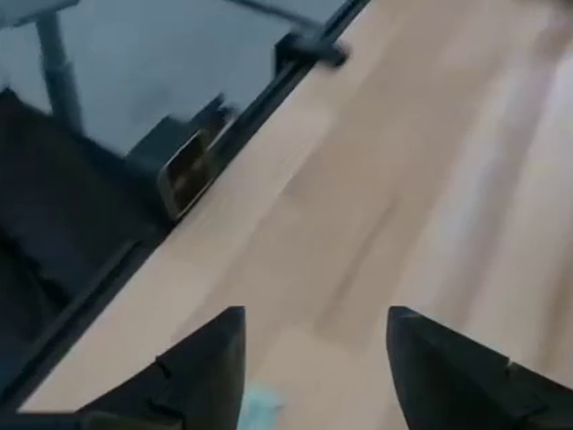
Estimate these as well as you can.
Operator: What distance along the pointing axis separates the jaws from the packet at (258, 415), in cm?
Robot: Looks like 7.9 cm.
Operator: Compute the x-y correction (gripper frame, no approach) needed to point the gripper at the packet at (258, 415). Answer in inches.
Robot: Move 0.7 in left and 3.8 in down.
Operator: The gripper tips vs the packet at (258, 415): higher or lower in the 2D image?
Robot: The gripper tips are higher in the 2D image.
